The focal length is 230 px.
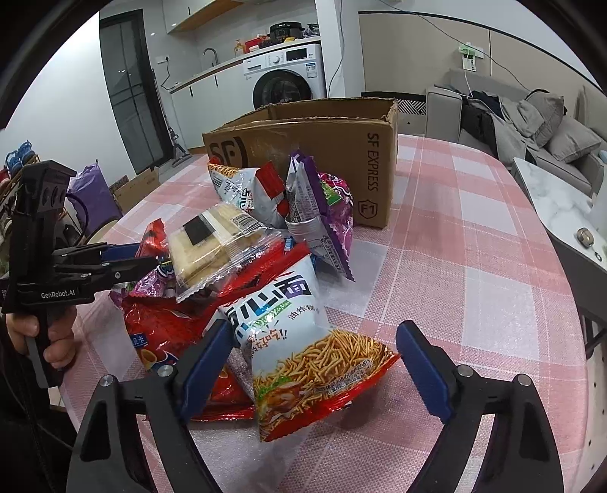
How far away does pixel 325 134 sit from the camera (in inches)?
7.98

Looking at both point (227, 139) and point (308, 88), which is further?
point (308, 88)

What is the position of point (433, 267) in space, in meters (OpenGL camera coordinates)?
(0.120, -0.005, -0.212)

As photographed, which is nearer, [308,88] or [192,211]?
[192,211]

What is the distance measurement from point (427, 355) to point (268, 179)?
0.20 m

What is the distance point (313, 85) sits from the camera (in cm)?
155.9

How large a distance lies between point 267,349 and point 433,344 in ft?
0.42

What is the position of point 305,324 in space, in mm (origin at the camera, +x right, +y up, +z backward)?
(-4, -31, -117)

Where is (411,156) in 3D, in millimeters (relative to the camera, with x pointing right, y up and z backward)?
(203, 223, -419)

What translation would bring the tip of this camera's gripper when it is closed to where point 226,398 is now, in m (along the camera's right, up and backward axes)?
(-0.060, -0.055, -0.001)

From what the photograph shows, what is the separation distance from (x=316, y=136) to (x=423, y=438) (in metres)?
0.27

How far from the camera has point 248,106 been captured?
6.689 feet

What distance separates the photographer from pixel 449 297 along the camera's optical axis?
7.33 inches

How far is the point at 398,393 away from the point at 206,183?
490 mm

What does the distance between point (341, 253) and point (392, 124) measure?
132 millimetres

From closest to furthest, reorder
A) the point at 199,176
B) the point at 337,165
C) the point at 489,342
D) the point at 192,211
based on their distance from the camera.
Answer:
1. the point at 489,342
2. the point at 337,165
3. the point at 192,211
4. the point at 199,176

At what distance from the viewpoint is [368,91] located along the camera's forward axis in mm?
2127

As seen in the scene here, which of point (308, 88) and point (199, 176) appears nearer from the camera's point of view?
point (199, 176)

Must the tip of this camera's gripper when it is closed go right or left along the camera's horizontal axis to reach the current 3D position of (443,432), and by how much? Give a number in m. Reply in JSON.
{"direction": "right", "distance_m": 0.036}

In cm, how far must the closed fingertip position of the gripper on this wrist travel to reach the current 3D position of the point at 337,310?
6.7

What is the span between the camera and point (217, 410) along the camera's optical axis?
0.13m

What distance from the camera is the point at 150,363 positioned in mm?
110

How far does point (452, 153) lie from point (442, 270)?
0.40 meters

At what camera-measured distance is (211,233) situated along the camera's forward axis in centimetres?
17.0

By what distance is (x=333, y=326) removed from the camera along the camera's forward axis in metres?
0.18

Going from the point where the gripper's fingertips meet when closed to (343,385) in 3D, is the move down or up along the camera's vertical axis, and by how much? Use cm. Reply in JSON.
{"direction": "down", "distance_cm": 3.0}

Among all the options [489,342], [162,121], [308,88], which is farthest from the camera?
[162,121]
